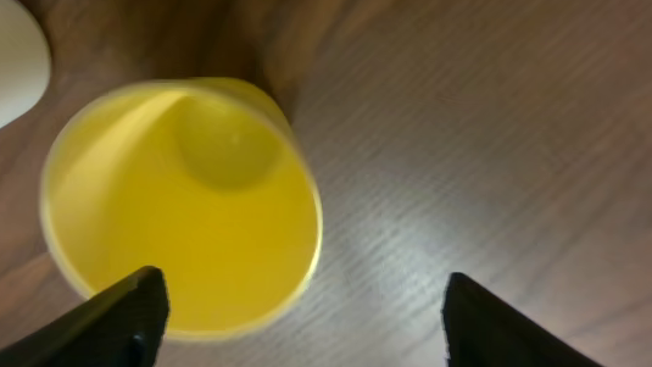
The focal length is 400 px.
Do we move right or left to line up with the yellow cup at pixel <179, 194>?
left
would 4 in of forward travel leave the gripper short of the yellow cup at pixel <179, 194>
no
